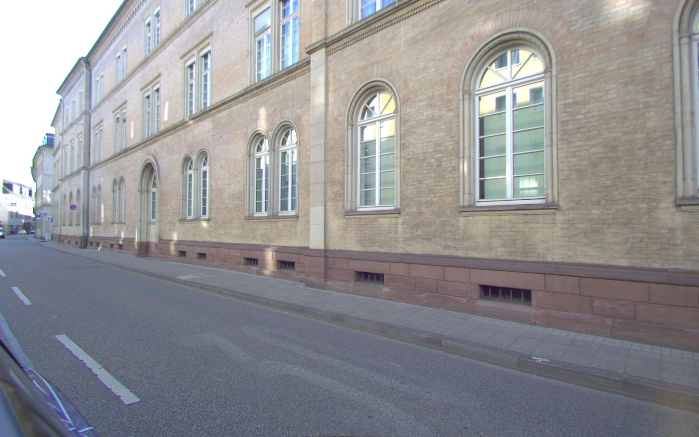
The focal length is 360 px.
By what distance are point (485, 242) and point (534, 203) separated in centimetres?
101

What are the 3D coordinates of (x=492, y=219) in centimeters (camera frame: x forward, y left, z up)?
(608, -248, -4)

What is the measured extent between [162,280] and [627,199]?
11612mm

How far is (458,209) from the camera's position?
650cm

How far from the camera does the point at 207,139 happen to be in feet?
46.0

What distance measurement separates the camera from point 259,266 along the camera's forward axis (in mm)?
11177

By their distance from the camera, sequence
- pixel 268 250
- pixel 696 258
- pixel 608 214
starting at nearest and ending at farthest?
pixel 696 258 < pixel 608 214 < pixel 268 250

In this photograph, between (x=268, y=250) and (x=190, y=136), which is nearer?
(x=268, y=250)

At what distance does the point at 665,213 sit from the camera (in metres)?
4.58

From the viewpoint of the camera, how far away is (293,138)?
1067 centimetres

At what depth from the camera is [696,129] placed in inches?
174

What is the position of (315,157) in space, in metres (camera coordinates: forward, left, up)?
(9.02, 0.70, 1.43)

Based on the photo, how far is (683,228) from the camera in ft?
14.7

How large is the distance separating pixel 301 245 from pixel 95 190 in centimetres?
2402

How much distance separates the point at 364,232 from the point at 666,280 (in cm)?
501

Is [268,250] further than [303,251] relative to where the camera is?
Yes

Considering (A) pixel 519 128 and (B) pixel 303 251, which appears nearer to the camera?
(A) pixel 519 128

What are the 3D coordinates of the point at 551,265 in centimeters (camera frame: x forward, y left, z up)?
(543, -311, -70)

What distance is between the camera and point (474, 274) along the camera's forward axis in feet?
20.3

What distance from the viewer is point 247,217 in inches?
470

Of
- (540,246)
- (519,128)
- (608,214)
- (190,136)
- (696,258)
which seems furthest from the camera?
(190,136)

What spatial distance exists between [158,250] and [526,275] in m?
16.4

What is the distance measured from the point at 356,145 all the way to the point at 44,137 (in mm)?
67773
